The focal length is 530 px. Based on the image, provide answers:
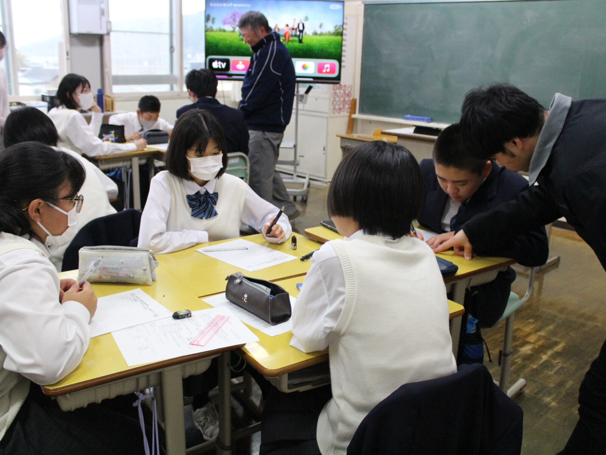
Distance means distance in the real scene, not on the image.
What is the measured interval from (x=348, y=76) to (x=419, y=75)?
106cm

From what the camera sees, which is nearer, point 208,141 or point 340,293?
point 340,293

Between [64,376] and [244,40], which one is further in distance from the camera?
[244,40]

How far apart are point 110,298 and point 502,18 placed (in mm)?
4535

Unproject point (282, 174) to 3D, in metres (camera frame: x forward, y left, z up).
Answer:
(6.97, 0.26, 0.69)

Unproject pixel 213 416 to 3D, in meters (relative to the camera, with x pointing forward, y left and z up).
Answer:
(2.08, 0.35, -0.74)

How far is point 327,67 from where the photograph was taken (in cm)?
550

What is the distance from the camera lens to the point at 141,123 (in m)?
5.08

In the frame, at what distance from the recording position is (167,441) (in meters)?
1.42

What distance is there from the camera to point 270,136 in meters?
4.67

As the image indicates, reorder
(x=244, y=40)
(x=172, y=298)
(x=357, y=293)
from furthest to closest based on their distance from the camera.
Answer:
(x=244, y=40) > (x=172, y=298) > (x=357, y=293)

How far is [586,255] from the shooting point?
175 inches

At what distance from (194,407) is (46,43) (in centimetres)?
516

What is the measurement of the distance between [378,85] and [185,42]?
2.67 meters

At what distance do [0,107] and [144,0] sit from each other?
2814 mm

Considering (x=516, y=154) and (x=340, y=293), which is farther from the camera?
(x=516, y=154)

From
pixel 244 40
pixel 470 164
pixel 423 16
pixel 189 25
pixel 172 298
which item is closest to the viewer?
pixel 172 298

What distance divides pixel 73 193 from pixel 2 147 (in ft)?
10.7

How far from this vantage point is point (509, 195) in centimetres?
215

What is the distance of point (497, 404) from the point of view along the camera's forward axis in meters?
1.21

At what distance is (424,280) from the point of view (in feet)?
4.20

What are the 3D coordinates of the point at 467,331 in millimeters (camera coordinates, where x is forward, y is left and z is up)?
(2118, -655, -413)

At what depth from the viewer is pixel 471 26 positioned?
507cm
